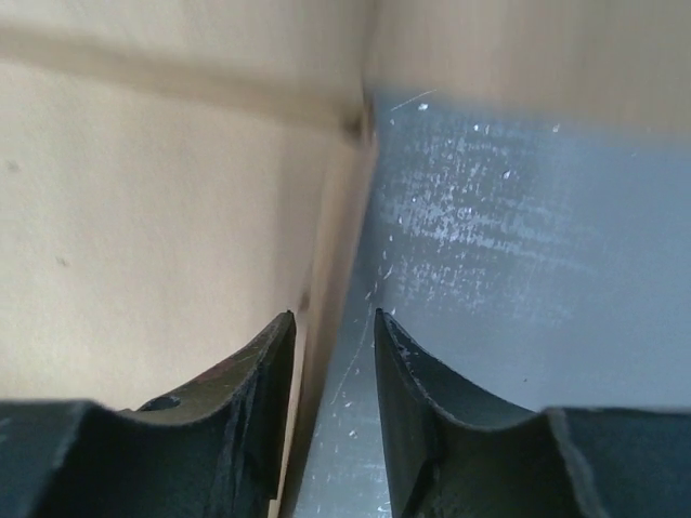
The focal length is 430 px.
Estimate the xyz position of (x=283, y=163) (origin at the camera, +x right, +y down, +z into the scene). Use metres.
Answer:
(-0.020, -0.031, 0.139)

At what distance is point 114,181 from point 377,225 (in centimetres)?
9.0

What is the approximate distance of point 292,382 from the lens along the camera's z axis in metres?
0.164

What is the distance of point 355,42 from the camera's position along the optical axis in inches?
5.19

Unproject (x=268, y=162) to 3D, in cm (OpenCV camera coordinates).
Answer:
(-2.5, -3.1, 13.9)

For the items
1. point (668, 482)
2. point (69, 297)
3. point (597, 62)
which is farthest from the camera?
point (69, 297)

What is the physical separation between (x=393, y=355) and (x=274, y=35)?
10.2 cm

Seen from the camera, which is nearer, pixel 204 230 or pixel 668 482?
pixel 668 482

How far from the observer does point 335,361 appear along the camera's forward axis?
0.164 metres

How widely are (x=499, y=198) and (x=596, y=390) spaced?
0.091 meters

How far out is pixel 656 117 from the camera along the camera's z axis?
0.452 feet

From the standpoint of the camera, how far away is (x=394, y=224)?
0.149 metres

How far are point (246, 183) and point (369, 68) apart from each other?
54mm

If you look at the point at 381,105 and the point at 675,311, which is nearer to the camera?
the point at 381,105

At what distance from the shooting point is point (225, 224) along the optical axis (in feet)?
0.473

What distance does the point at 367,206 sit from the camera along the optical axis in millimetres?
147

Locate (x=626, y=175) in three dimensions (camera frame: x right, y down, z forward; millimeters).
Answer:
(96, -28, 143)

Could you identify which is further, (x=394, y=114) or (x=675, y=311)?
(x=675, y=311)

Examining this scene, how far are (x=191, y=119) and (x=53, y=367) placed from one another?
0.365 ft

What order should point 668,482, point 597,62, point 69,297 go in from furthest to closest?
point 69,297 > point 597,62 > point 668,482

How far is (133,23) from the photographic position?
128mm

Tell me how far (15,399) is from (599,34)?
254mm

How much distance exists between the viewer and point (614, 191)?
14.5 centimetres
